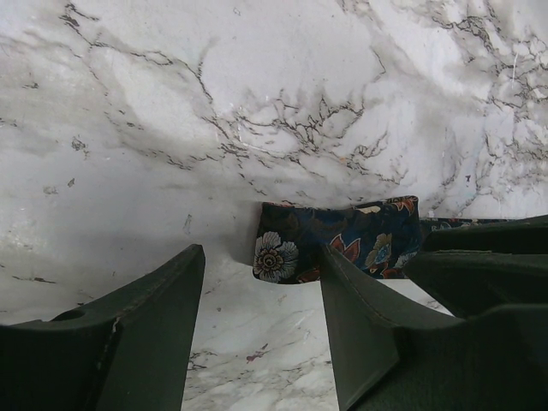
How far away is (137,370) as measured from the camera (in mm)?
78

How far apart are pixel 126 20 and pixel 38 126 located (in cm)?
5.1

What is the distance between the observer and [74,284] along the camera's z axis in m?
0.136

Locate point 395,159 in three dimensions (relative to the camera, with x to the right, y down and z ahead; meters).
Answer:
(0.075, -0.032, 0.212)

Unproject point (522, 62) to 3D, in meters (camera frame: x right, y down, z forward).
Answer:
(0.193, -0.116, 0.261)

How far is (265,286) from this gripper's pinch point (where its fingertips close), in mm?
40

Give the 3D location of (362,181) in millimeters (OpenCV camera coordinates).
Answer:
(52, -17, 202)

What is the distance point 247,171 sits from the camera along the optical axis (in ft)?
0.539

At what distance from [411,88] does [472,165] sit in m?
0.091

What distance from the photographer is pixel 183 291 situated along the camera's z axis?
115 mm

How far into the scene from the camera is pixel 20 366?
0.155ft

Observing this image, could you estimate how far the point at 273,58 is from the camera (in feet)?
0.523

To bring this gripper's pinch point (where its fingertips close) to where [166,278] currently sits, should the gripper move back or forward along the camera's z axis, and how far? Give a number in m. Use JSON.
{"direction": "back", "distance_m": 0.046}

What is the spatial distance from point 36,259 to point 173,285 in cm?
6.5

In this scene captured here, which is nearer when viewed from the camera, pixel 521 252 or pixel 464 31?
pixel 521 252

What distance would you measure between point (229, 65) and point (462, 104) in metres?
0.175

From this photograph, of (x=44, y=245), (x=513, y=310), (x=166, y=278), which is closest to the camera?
(x=513, y=310)

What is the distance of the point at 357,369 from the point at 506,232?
0.128 metres

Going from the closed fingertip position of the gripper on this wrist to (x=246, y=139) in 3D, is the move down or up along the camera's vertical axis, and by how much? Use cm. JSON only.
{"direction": "up", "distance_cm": 5.3}

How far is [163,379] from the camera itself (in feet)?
0.312

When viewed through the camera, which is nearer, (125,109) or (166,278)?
(166,278)

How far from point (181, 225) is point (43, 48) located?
3.27 inches

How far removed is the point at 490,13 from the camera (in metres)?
0.230

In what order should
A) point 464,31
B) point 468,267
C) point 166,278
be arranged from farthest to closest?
point 464,31, point 468,267, point 166,278

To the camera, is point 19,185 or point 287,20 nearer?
point 19,185

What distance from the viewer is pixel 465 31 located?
221 millimetres

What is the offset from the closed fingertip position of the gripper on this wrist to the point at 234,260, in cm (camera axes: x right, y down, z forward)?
(-1.5, 0.7, 2.1)
